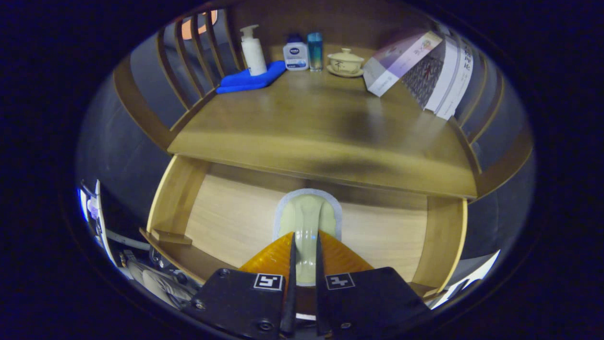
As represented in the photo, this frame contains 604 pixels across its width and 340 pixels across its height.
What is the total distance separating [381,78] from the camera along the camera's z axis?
0.19 m

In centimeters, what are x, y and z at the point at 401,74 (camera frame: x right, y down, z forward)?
(16.0, -18.1, 16.3)

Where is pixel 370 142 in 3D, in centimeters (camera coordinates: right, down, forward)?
(8.3, -3.9, 17.2)

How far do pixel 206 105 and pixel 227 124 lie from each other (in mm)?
138

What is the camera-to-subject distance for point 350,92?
23.8 centimetres

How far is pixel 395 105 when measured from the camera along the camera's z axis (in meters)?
0.21

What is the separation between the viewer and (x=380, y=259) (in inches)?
7.14

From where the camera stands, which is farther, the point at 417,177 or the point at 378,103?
the point at 378,103

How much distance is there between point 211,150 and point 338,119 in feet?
0.60

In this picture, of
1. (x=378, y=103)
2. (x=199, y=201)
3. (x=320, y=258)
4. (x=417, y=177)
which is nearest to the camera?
(x=320, y=258)

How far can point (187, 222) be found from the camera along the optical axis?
0.24m

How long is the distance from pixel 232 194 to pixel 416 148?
31.6cm

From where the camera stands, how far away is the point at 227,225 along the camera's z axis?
23.9 centimetres

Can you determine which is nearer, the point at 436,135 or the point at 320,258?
the point at 320,258

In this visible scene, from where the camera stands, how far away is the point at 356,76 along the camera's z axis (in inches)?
10.97

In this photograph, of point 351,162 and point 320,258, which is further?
point 351,162

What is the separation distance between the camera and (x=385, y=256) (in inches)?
7.18

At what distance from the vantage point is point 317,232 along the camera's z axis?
0.430 ft

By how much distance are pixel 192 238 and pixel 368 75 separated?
0.52 metres

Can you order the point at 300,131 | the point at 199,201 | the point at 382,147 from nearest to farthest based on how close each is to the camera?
the point at 382,147 < the point at 300,131 < the point at 199,201

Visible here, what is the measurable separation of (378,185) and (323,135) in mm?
93

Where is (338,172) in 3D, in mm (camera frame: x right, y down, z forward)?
(37, 3, 155)

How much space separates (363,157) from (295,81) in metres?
0.25
